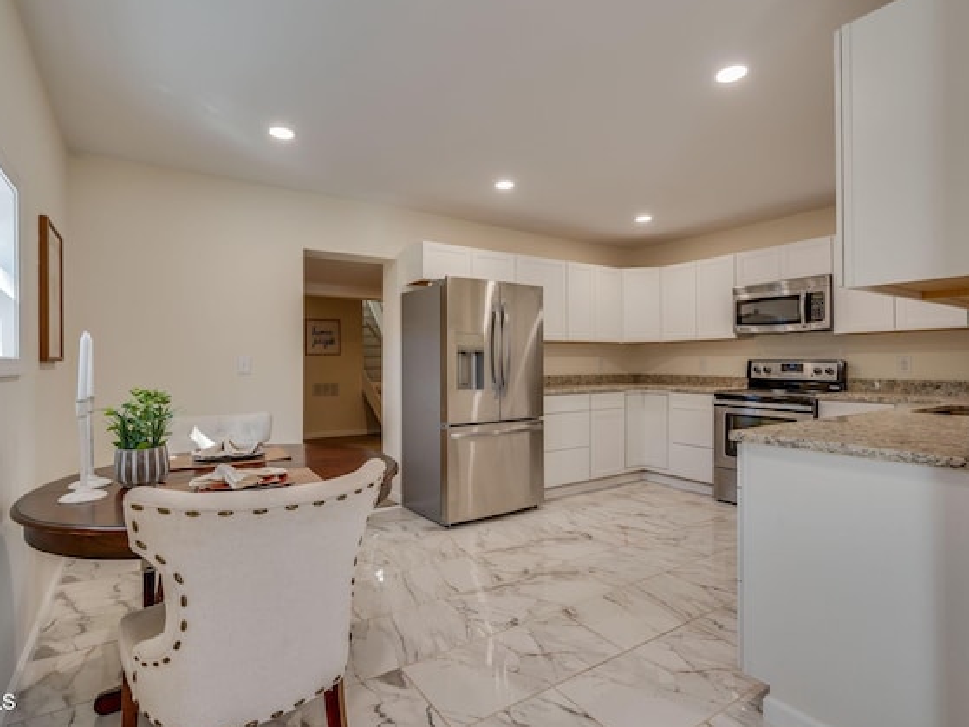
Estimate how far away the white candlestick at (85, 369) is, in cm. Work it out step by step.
Endpoints: (85, 330), (85, 400)
True size ~ 22.2 cm
Size in the image = 400 - 330 = 70 px
Focal length ~ 520 px
Depth = focal length * true size / size in the image = 520 * 22.2 / 70 = 164.9 cm
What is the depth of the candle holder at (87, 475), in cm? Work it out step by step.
Endpoints: (90, 397), (71, 504)
True size ~ 34.4 cm
Size in the image = sqrt((90 - 71)**2 + (504 - 397)**2) = 109 px
Depth = focal length * true size / size in the image = 520 * 34.4 / 109 = 164.1 cm
